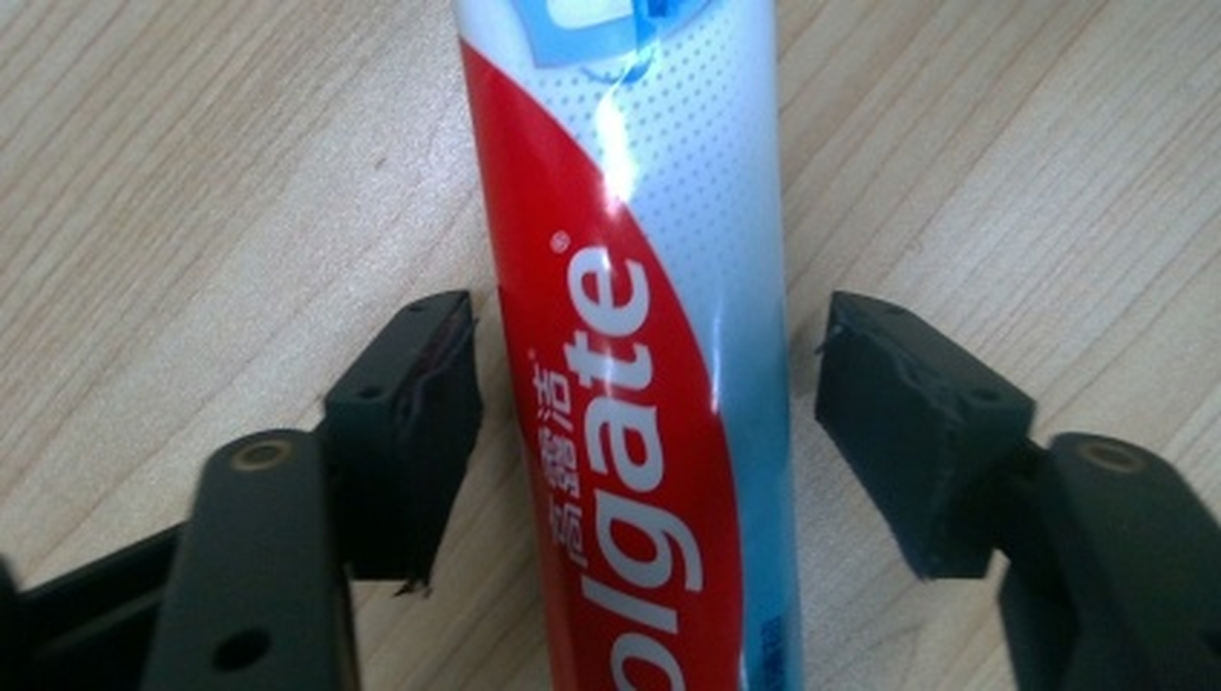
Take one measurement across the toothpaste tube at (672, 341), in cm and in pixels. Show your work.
True size ~ 3.3 cm
Endpoints: (508, 349), (784, 337)
Size in pixels = sqrt((784 - 508)**2 + (349 - 337)**2) = 276 px
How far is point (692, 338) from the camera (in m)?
0.07
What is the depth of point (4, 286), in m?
0.10
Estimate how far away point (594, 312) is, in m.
0.07
